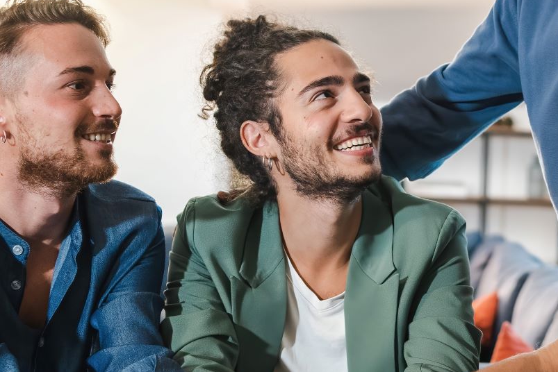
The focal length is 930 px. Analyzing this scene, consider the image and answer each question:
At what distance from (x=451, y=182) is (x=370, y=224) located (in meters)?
5.05

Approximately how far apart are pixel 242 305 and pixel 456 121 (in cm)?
77

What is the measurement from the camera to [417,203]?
1749 millimetres

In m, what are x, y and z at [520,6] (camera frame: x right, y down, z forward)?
(0.51, -0.38, 1.93)

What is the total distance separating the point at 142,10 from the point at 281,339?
535cm

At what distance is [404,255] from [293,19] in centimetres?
58

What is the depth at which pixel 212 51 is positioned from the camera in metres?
2.02

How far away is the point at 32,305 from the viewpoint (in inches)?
66.0

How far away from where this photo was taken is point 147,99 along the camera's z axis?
673 centimetres

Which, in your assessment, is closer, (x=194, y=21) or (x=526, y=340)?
(x=526, y=340)

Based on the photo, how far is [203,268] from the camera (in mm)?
1691

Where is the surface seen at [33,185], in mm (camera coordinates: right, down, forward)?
(-422, 0, 1660)

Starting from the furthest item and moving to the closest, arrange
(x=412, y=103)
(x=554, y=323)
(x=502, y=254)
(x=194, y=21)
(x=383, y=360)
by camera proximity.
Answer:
(x=194, y=21) → (x=502, y=254) → (x=554, y=323) → (x=412, y=103) → (x=383, y=360)

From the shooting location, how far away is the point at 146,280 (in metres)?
1.68

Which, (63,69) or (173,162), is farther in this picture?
(173,162)

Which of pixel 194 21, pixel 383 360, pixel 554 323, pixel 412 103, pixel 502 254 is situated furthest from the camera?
pixel 194 21

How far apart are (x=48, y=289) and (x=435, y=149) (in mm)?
941

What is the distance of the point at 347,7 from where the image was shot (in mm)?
6496

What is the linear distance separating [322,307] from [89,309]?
41cm

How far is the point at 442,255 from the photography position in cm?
169

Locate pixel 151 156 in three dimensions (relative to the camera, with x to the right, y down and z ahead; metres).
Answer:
(-0.90, -0.21, 6.75)

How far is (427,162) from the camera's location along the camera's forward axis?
2.16m
